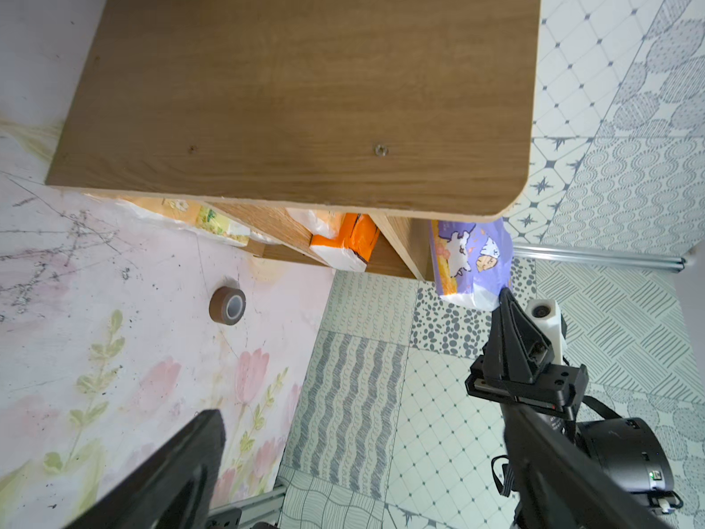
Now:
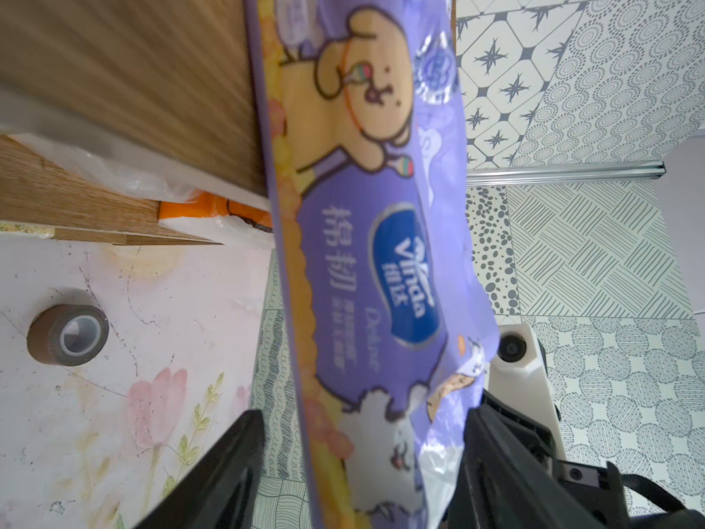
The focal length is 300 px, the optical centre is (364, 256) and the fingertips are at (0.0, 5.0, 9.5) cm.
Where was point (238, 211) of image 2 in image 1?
[353, 247]
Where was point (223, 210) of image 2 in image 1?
[347, 245]
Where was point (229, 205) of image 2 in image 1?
[350, 243]
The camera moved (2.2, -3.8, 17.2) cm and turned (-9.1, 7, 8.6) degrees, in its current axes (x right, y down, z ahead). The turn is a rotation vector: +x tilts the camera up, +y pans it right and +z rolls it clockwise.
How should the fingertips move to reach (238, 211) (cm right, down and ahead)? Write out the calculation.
Match in image 1: (353, 247)
Lens distortion: small
With the camera's turn undone = (353, 247) rotated by (9.1, -7, -8.6) degrees = (311, 203)
Shift in x = 311 - 238 = 73 px
Pixels from centre = 311 - 364 = -53 px
Depth = (focal length × move right - pixels from centre × move ahead) / shift = (300 × 2.2 - (-53) × 17.2) / 73 = (660 - (-911.6)) / 73 = 1571.6 / 73 = 21.5 cm
Right of the camera ≈ -9.1 cm
Down from the camera ≈ -3.0 cm
From the fingertips = (right, down, depth) - fingertips = (-9.1, -3.0, 21.5) - (0.0, 5.0, 9.5) = (-9.1, -8.0, 12.0) cm
Between the fingers? no
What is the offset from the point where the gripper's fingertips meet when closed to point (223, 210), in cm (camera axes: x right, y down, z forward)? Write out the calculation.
Match in image 1: (347, 245)
Lens distortion: small
With the camera's turn undone = (347, 245) rotated by (9.1, -7, -8.6) degrees = (304, 202)
Shift in x = 304 - 223 = 81 px
Pixels from centre = 304 - 364 = -60 px
Depth = (focal length × move right - pixels from centre × move ahead) / shift = (300 × 2.2 - (-60) × 17.2) / 81 = (660 - (-1032)) / 81 = 1692 / 81 = 20.9 cm
Right of the camera ≈ -9.9 cm
Down from the camera ≈ -3.0 cm
From the fingertips = (right, down, depth) - fingertips = (-9.9, -3.0, 20.9) - (0.0, 5.0, 9.5) = (-9.9, -8.0, 11.4) cm
Between the fingers? no
